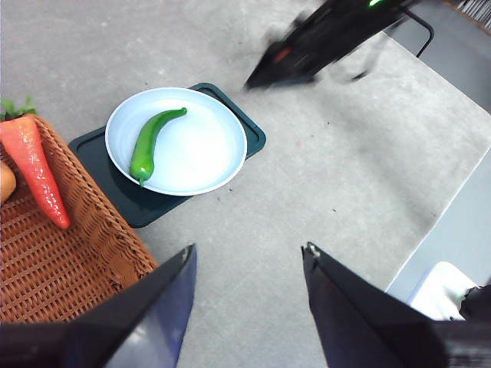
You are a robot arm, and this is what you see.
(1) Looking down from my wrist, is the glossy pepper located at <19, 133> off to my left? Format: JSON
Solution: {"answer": true}
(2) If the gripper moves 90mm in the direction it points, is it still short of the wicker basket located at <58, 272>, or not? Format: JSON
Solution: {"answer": true}
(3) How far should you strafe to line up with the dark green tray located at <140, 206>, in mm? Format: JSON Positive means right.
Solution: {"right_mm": -144}
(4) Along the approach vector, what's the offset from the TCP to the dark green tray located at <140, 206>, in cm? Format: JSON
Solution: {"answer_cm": 30.2}
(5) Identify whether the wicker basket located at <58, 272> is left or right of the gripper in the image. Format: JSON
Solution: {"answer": "left"}
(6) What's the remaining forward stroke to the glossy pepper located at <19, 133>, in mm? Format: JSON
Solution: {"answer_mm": 277}
